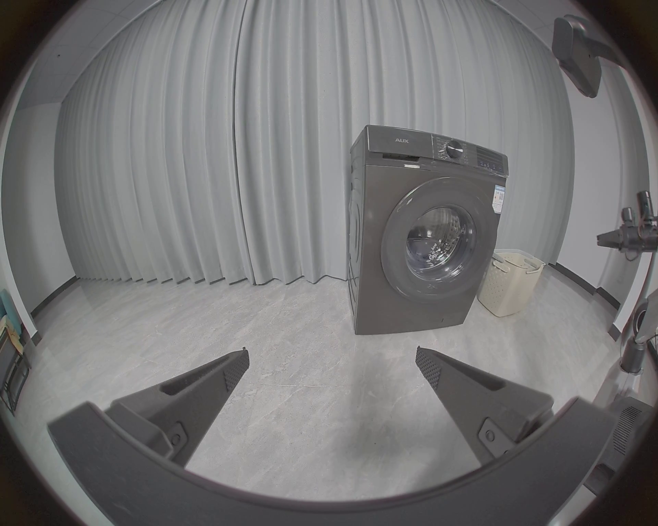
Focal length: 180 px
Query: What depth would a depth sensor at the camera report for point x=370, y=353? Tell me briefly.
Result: 70.4 centimetres.
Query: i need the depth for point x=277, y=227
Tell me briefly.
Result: Point x=277, y=227 sits about 104.6 centimetres away.
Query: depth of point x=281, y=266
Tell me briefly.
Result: Around 118.0 centimetres.
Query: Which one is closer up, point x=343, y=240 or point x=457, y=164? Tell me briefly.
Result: It's point x=457, y=164.
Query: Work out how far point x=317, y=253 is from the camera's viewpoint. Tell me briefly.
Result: Somewhere near 116.7 centimetres.
